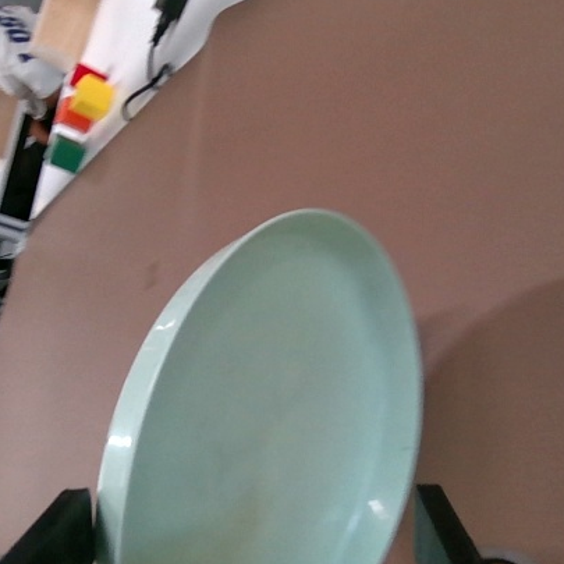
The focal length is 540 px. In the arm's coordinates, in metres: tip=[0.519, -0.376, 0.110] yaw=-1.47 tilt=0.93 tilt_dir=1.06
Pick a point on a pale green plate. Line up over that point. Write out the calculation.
Pale green plate: at (261, 453)
Going straight down, the gripper lands at: (257, 495)
Gap right in the picture ~ -0.028 m
Gap up in the picture ~ 0.017 m
Picture right, in the arm's axes = (cos(yaw), sin(yaw)) = (cos(-1.47), sin(-1.47)) = (0.101, -0.995)
Picture up, in the arm's axes = (-sin(yaw), cos(yaw)) = (0.995, 0.101)
Move = gap right * picture right + gap up * picture up = -0.028 * (0.101, -0.995) + 0.017 * (0.995, 0.101) = (0.014, 0.030) m
Target = tip + move = (0.519, -0.376) + (0.014, 0.030) = (0.533, -0.346) m
Length of the move = sqrt(0.014**2 + 0.030**2) = 0.033 m
Lined up to begin with (within 0.02 m)? 0.033 >= 0.02, so no
